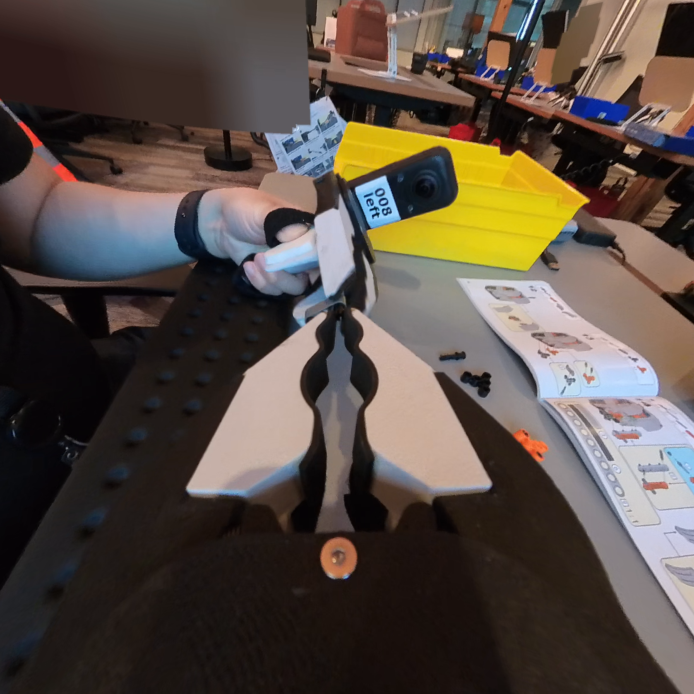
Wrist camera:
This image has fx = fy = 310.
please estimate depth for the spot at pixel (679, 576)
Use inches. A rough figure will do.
7 inches
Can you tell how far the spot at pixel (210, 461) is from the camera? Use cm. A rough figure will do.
7 centimetres
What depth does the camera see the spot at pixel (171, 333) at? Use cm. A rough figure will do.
23 centimetres
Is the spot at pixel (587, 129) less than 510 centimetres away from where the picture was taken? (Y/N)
Y
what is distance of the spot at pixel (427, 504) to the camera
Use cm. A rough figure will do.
6 centimetres
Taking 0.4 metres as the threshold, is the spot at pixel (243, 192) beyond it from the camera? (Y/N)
N
